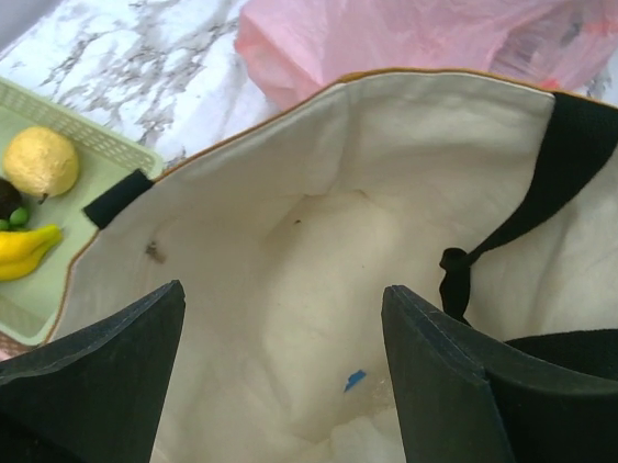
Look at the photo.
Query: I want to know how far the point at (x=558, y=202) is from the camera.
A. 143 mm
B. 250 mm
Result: B.
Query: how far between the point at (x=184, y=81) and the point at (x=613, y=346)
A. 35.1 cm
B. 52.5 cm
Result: B.
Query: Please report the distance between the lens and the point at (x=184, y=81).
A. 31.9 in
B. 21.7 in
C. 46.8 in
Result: B.
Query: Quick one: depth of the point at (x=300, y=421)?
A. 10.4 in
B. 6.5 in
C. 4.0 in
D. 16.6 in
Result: D.
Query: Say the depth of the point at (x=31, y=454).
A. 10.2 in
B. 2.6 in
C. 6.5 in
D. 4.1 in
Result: B.
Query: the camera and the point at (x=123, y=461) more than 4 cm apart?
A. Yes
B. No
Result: A.
